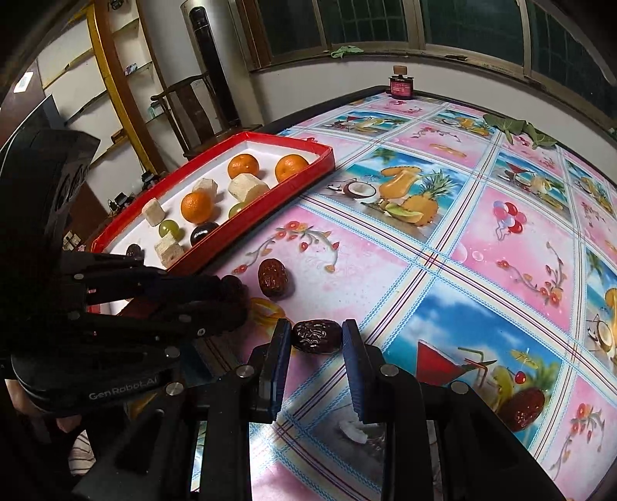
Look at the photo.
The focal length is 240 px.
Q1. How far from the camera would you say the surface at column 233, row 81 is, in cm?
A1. 136cm

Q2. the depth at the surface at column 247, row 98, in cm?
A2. 153cm

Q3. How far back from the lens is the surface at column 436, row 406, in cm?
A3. 6cm

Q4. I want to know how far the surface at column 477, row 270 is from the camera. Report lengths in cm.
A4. 14cm

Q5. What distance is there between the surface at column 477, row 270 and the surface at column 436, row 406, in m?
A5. 0.12m

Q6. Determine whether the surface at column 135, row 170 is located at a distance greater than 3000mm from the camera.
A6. No

